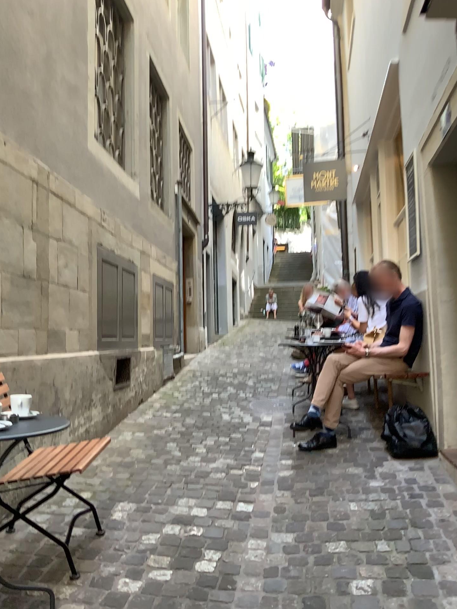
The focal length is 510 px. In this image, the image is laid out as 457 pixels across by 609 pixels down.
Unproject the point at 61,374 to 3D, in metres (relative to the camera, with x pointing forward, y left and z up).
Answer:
(3.41, 1.12, -0.46)

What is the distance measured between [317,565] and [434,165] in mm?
2578

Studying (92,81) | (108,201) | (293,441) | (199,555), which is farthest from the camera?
(108,201)

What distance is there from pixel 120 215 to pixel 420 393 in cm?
306

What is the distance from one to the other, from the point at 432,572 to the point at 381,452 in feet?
4.75

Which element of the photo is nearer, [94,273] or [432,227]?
[432,227]

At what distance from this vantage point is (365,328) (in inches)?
189

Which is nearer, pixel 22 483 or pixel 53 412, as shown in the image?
pixel 22 483

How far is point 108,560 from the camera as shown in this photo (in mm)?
2280

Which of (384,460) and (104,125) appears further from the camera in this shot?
(104,125)

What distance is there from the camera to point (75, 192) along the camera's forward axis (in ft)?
12.1

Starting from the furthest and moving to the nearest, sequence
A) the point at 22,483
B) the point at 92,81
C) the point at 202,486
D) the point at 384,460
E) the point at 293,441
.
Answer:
the point at 92,81 → the point at 293,441 → the point at 384,460 → the point at 202,486 → the point at 22,483

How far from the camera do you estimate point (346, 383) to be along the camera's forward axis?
3775 millimetres

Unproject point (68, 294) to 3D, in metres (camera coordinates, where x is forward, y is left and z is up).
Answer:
(3.57, 1.12, 0.07)

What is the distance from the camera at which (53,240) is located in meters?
3.37

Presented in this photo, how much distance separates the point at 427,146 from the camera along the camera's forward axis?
11.0 ft

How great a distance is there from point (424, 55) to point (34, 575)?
12.1 ft

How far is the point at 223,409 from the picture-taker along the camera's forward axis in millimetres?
4984

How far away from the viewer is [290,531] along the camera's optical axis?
2530 mm

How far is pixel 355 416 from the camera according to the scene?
14.6 feet

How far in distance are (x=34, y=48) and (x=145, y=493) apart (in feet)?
9.20

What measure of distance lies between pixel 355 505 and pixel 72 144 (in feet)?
10.2

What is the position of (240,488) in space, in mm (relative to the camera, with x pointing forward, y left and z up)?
(3092, -73, -1115)
